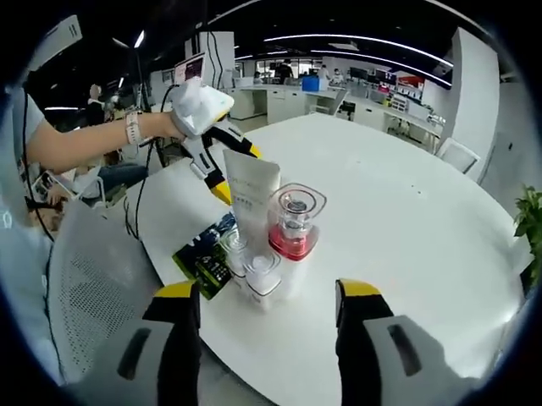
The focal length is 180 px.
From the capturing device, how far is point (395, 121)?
2.98 meters

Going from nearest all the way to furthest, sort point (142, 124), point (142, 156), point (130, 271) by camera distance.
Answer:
point (142, 124)
point (130, 271)
point (142, 156)

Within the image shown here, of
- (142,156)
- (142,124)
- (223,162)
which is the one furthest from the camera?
(142,156)

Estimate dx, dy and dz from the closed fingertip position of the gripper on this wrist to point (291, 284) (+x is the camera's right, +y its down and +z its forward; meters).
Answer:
(0.013, 0.031, 0.047)

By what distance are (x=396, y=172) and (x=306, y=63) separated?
19.186 ft

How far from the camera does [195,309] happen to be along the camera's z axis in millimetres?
79

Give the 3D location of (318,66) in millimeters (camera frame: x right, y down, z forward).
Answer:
(1549, -4263, 4205)

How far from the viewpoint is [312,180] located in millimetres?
437

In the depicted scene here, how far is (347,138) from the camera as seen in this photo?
688 mm

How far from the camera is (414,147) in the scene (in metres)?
0.69

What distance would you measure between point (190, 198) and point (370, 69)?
5.66m

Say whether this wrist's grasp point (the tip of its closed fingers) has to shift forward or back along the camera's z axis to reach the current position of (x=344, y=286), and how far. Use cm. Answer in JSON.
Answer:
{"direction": "back", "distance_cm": 3.3}

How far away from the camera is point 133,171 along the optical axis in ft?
3.85

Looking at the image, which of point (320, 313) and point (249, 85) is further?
point (249, 85)

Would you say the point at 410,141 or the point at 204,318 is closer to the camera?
the point at 204,318

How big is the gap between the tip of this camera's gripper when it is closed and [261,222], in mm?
53

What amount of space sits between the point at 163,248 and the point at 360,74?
538.7 cm

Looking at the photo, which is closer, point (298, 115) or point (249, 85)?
point (298, 115)

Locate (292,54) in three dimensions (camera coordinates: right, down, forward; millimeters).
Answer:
(757, -4787, 4238)

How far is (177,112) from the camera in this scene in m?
0.20

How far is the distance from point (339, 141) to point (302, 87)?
2361 millimetres

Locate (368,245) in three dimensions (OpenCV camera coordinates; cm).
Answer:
(17.9, 7.7, 27.9)

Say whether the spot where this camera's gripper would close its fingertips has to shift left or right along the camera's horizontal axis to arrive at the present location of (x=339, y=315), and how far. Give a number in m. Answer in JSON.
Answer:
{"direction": "right", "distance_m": 0.028}

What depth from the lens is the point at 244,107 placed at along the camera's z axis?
3.30 meters

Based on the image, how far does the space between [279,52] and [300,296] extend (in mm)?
6399

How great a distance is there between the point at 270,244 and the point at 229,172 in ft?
0.24

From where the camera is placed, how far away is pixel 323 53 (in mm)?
3914
